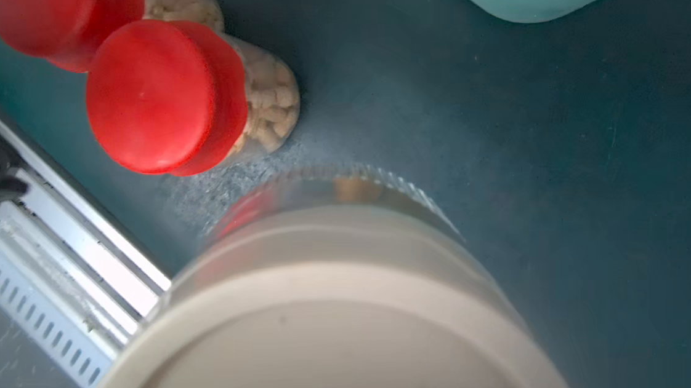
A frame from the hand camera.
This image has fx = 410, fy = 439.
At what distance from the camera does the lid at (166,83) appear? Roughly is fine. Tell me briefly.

It's about 18 centimeters away.

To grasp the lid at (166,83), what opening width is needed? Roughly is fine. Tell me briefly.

That'd be about 7 centimeters.

